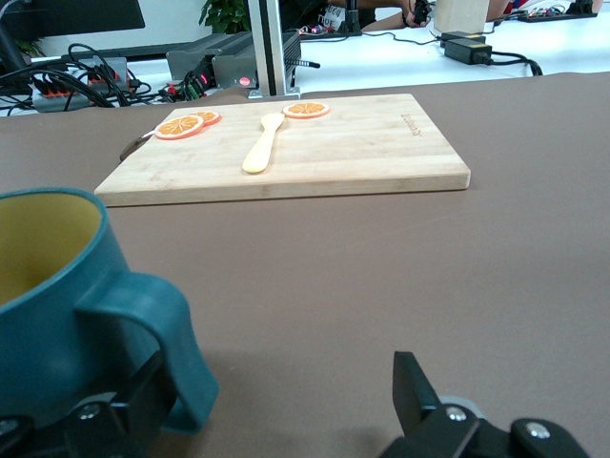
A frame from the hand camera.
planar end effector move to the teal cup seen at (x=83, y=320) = 0.060 m left and 0.039 m up
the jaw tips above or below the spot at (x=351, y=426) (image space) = above
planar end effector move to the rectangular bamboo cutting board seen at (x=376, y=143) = 0.078 m right and 0.133 m up
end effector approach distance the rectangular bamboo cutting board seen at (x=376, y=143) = 0.217 m
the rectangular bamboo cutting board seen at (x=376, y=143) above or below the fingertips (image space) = above
